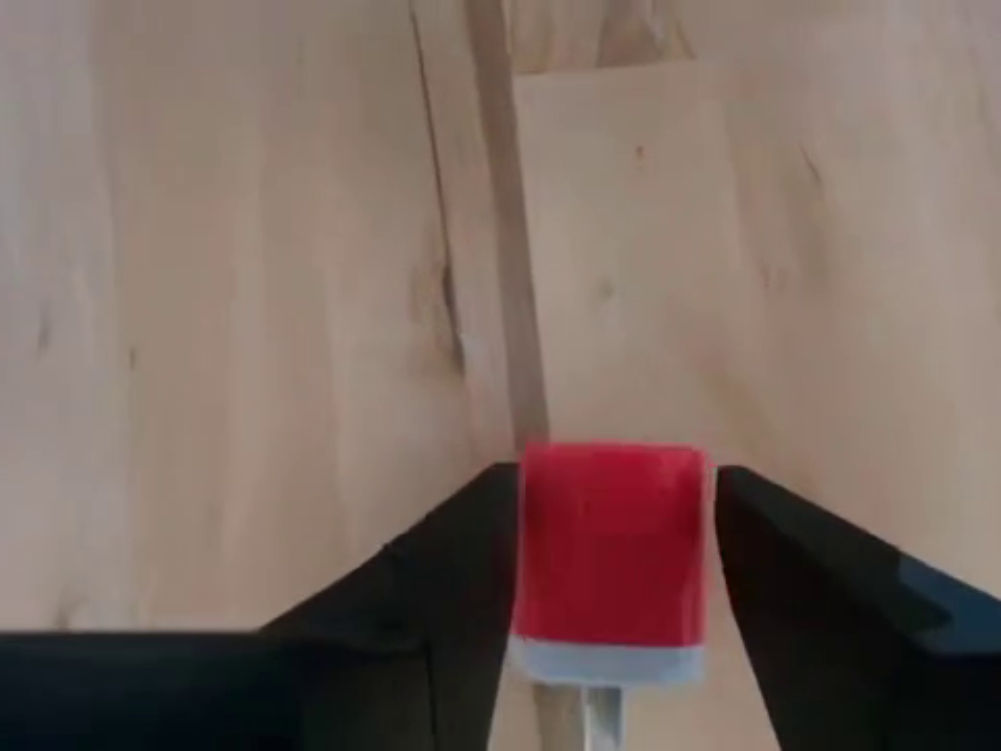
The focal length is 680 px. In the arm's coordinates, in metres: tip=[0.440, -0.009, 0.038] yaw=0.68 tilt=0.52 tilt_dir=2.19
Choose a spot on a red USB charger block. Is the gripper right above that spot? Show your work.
Red USB charger block: at (607, 562)
Spot straight below the gripper: (626, 499)
Gap right in the picture ≈ -0.004 m
Gap up in the picture ≈ -0.010 m
Picture right, in the arm's axes = (cos(yaw), sin(yaw)) = (cos(0.68), sin(0.68)) = (0.778, 0.629)
Picture up, in the arm's axes = (-sin(yaw), cos(yaw)) = (-0.629, 0.778)
Move = gap right · picture right + gap up · picture up = -0.004 · (0.778, 0.629) + (-0.010) · (-0.629, 0.778) = (0.003, -0.010) m
Goal = tip + move = (0.440, -0.009) + (0.003, -0.010) = (0.443, -0.019) m
Length of the move = √(0.003² + (-0.010)²) = 0.010 m
Lined up (within 0.02 m)? 0.010 < 0.02, so yes
